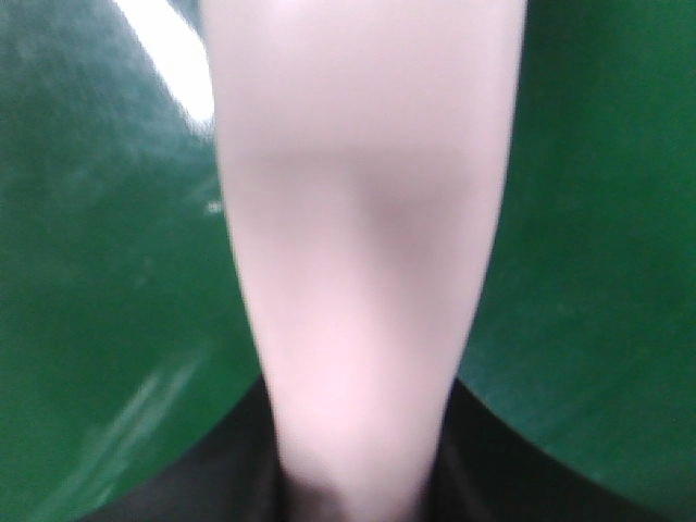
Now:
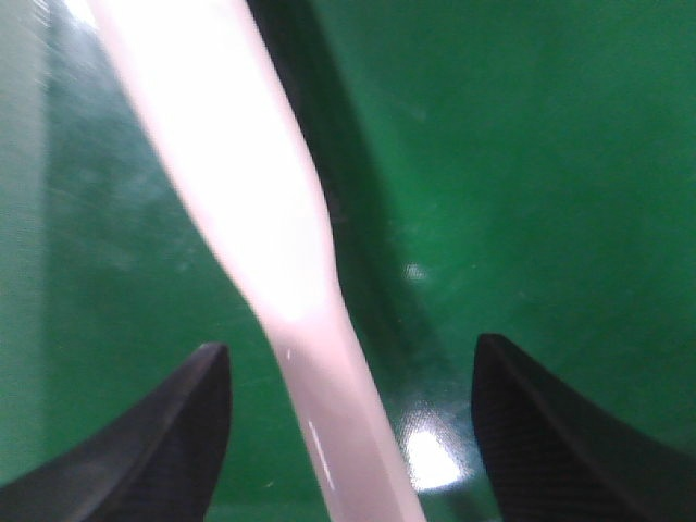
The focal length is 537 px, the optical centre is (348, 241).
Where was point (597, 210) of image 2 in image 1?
[666, 198]
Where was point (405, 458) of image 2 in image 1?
hidden
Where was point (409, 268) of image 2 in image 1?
hidden
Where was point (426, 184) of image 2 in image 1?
hidden
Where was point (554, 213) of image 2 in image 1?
[610, 203]
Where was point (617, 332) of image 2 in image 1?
[677, 345]
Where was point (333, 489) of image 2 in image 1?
out of view
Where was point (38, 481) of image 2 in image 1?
on the gripper
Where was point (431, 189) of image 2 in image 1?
hidden
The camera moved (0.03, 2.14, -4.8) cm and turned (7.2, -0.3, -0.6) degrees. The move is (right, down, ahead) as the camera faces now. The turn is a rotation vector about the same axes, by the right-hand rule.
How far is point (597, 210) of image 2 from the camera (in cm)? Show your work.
Same point in image 1: (666, 198)
Lens distortion: small
Without the rotation = (666, 198) rotated by (-7.2, 0.3, 0.6) degrees = (669, 269)
Shift in x = 669 - 597 = 72 px
Pixels from centre = 669 - 348 = 321 px
Depth = (focal length * move right - pixels from centre * move ahead) / shift = (537 * 0.03 - 321 * (-4.8)) / 72 = (16.11 - (-1540.8)) / 72 = 1556.91 / 72 = 21.6 cm
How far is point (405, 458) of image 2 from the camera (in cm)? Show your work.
Same point in image 1: hidden, so can't triangulate
Depth ≈ 23.5 cm
